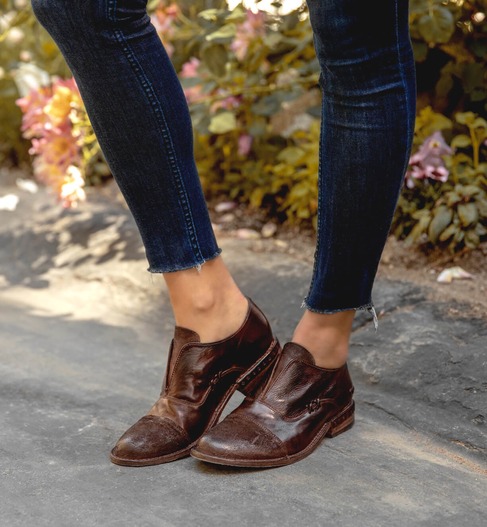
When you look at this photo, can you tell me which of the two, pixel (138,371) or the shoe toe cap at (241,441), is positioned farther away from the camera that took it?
pixel (138,371)
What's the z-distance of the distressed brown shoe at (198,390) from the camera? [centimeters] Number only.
98
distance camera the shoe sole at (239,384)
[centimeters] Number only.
102
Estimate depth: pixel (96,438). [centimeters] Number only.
101
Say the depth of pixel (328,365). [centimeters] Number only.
100
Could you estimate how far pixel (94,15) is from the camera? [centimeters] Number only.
88
